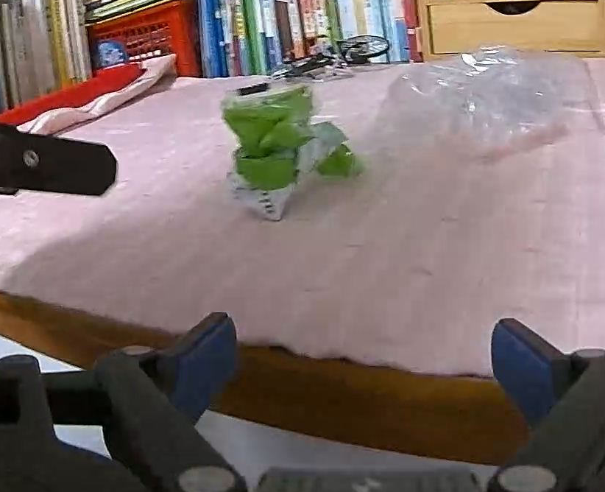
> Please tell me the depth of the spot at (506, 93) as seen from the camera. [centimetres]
35.4 centimetres
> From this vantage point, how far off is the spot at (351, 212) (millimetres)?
303 millimetres
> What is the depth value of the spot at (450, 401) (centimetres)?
18.2 centimetres
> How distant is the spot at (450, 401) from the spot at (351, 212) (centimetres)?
14.4 centimetres
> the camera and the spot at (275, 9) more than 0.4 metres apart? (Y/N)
Y
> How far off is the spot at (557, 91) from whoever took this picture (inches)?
13.7 inches
